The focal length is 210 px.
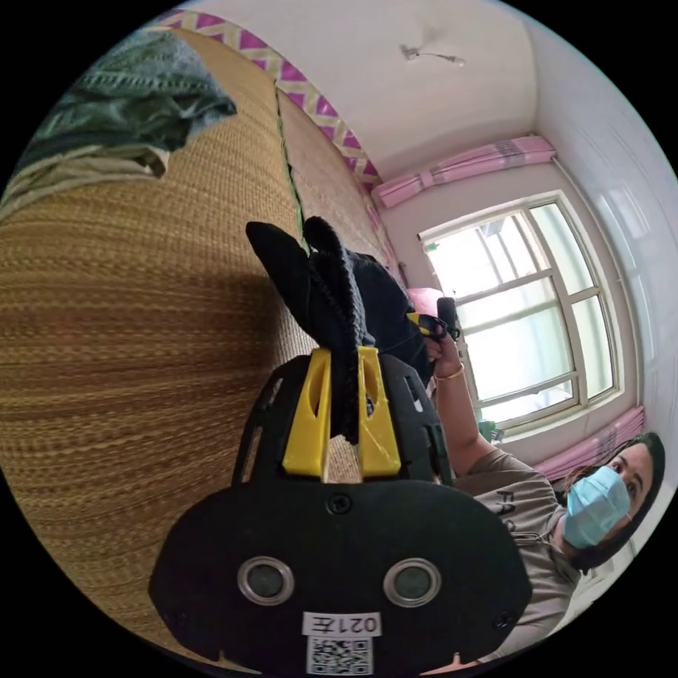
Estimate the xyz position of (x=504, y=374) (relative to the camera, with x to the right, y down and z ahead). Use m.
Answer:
(1.515, 0.313, 1.522)

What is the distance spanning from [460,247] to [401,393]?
2188mm

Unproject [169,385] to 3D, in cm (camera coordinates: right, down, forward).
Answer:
(-14.5, 3.8, 14.0)

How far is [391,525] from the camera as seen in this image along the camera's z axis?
39 millimetres

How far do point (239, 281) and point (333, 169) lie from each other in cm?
110.0

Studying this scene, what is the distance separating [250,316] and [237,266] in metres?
0.068

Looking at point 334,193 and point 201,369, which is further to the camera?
point 334,193

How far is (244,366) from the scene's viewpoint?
0.700 ft

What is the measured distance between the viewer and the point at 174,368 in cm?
14.7

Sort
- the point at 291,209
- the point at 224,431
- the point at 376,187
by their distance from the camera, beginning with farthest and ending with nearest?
the point at 376,187
the point at 291,209
the point at 224,431

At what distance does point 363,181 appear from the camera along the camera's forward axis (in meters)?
1.754

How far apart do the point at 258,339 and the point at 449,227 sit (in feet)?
6.929

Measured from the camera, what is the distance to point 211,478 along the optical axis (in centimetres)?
13.9

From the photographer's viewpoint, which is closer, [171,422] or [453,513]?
[453,513]

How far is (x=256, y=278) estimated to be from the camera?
0.262 meters

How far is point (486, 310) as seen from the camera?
160.1 cm

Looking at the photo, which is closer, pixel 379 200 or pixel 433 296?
pixel 433 296

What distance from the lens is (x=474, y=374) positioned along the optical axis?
1.653 m

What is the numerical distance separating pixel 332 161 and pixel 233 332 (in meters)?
1.300

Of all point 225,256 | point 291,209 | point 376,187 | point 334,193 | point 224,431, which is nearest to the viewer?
point 224,431

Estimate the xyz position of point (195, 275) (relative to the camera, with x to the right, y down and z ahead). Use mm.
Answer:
(-151, -68, 183)

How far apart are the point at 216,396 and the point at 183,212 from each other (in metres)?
0.212

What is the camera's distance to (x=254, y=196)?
11.57 inches
